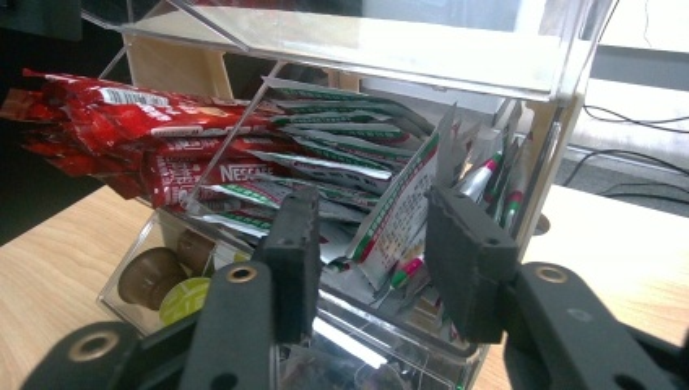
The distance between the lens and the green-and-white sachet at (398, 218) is 117mm.
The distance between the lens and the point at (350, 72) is 152mm.
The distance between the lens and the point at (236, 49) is 186mm.
